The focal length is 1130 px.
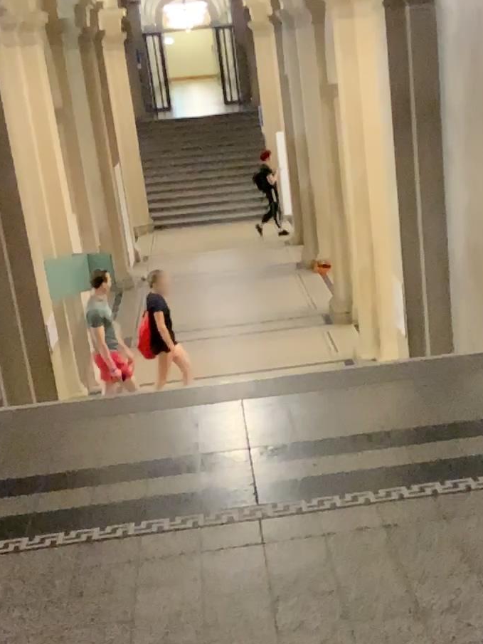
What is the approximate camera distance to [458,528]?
139 inches

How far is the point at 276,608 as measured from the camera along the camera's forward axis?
3.17m

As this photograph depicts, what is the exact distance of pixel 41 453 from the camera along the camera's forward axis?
4.73m

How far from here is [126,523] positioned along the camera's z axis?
3.93 metres

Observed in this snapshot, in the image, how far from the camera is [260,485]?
13.5ft

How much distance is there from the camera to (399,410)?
15.0ft

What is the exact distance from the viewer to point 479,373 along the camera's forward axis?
4695mm
